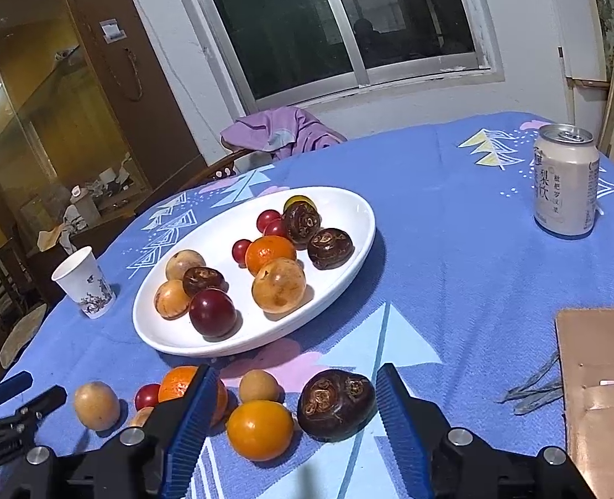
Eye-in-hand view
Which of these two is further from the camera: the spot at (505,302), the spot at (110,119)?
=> the spot at (110,119)
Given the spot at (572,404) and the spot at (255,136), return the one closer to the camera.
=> the spot at (572,404)
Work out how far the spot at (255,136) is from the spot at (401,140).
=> 76.0 cm
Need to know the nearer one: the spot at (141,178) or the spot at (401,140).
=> the spot at (401,140)
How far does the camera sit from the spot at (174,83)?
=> 135.7 cm
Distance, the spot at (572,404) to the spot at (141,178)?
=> 140.4 cm
